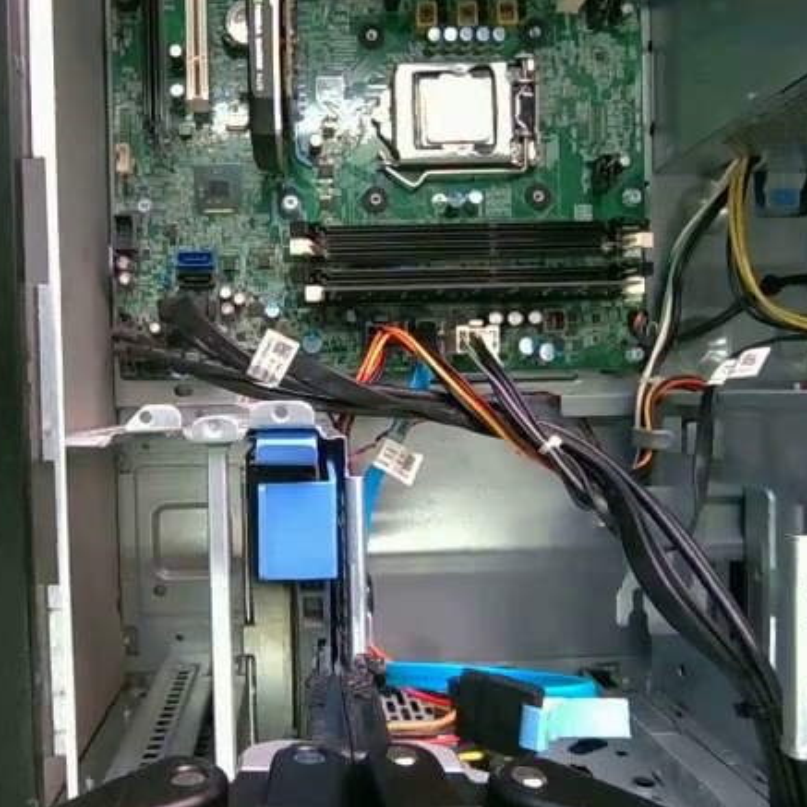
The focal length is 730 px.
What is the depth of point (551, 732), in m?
0.146
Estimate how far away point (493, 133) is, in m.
0.330
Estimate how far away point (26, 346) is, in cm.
18.0
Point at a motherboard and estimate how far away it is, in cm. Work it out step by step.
Pixel: (357, 150)
Endpoints: (115, 168), (643, 168)
Apparent size = 643 − 115 = 528 px
Actual size ≈ 24.2 cm
Distance from the camera = focal length × actual size / apparent size = 730 × 24.2 / 528 = 33.5 cm
